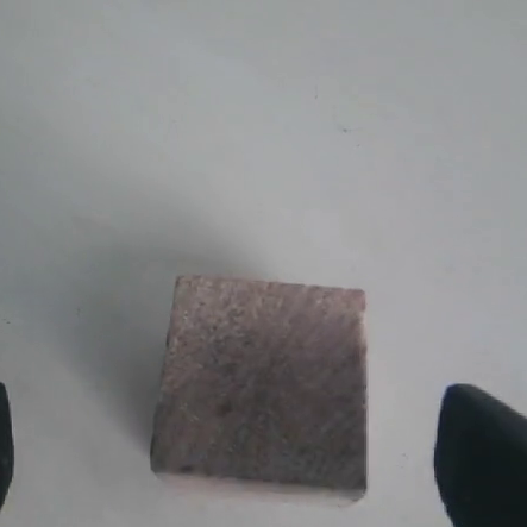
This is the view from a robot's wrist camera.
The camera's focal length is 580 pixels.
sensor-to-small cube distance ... 5.1 inches
